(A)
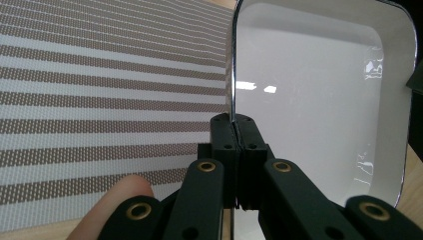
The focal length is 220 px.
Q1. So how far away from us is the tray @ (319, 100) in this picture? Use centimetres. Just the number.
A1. 16.2

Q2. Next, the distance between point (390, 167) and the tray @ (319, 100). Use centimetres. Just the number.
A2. 7.4

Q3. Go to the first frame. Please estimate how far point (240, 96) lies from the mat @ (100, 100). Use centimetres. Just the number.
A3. 12.1

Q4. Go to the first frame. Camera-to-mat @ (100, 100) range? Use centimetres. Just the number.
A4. 18.2

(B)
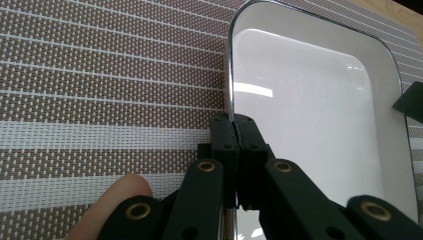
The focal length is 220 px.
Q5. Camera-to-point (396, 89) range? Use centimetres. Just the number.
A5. 16.6

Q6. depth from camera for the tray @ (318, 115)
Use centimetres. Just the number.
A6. 16.2

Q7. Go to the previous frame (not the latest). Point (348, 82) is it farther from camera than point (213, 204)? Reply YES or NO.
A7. YES.

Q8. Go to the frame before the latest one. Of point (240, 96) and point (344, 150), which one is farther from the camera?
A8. point (344, 150)

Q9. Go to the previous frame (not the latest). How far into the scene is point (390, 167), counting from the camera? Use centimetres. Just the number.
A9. 16.2

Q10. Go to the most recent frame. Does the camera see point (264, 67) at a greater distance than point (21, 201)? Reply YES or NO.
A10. YES.

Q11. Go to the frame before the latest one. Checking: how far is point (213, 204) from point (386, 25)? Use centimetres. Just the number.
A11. 18.9

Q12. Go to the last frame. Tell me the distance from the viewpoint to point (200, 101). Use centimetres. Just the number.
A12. 12.5

